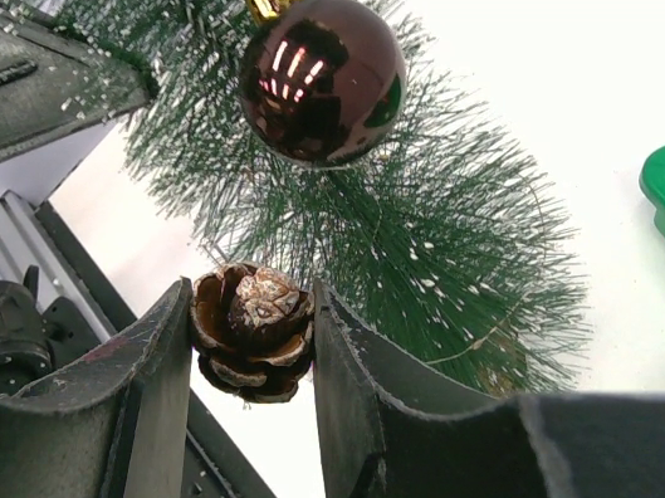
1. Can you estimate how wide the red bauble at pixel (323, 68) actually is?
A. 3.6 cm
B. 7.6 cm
A.
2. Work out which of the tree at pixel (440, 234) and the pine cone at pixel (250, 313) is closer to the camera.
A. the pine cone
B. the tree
A.
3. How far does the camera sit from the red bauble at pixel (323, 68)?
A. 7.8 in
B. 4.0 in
B.
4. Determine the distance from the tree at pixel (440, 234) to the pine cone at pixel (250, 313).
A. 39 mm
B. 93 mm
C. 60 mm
B.
